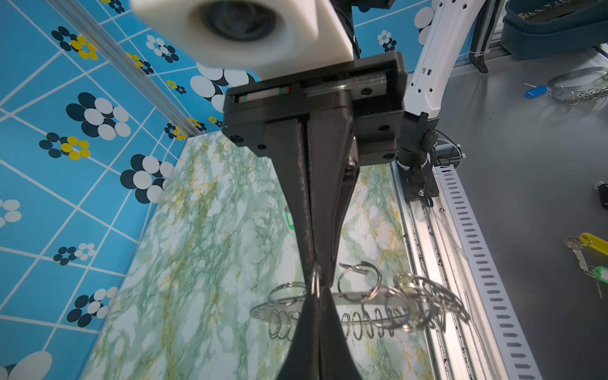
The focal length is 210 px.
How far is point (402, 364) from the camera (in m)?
0.33
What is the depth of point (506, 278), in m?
0.35
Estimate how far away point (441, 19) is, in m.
0.32
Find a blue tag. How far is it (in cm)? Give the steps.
Position in the image: (537, 91)
Opposite edges: (525, 96), (547, 87)
Size in pixels = √((547 - 525)² + (96 - 87)²) = 24 px
Actual size ≈ 5.5 cm
Depth = focal length · actual size / size in pixels = 210 · 5.5 / 24 = 48.1 cm
